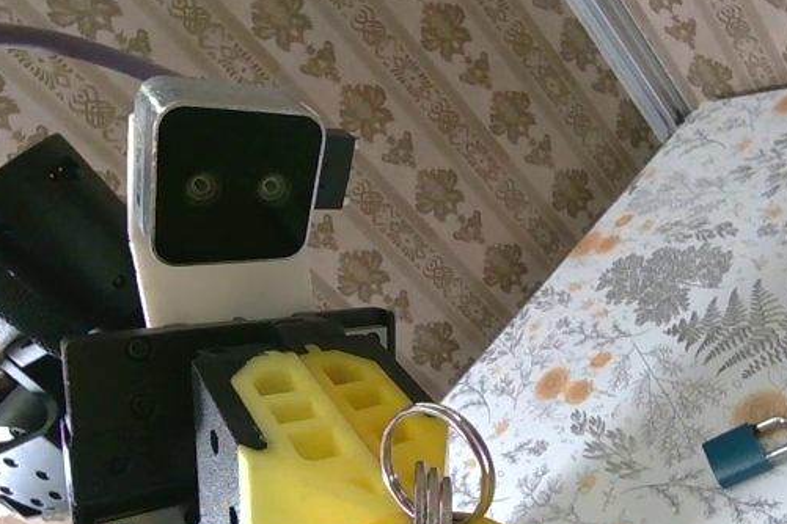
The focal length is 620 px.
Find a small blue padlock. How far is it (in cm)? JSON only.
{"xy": [735, 454], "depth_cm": 40.6}
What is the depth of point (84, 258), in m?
0.211
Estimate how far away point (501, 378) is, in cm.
68.2
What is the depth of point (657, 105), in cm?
84.4
